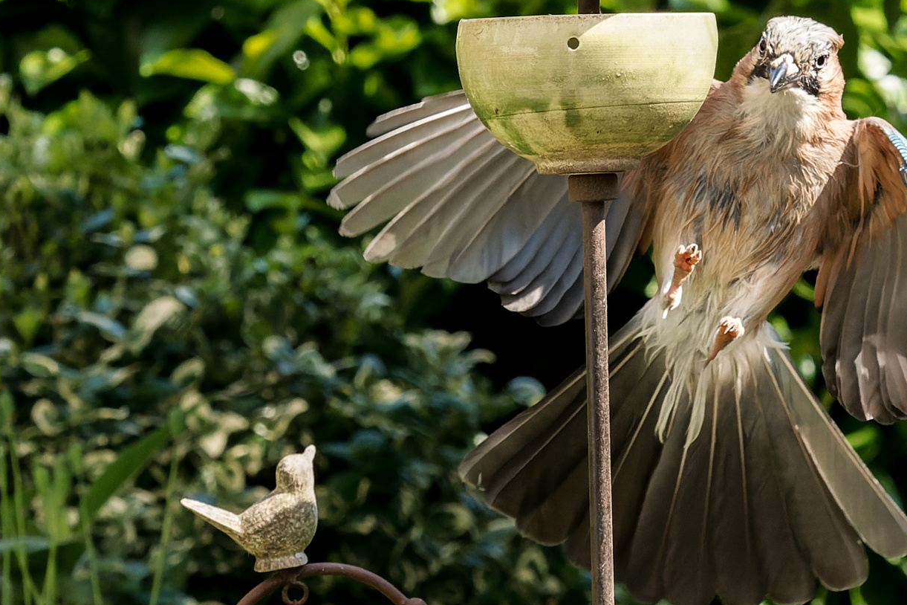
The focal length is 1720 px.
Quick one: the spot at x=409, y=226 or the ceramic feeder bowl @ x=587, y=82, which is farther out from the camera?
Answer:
spot at x=409, y=226
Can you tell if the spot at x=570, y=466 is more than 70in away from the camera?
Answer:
no
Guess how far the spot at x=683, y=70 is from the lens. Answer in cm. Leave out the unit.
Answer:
89.4
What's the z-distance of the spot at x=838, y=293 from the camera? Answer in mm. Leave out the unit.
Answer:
1063
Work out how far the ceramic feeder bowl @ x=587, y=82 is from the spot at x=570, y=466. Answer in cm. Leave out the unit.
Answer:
30.5
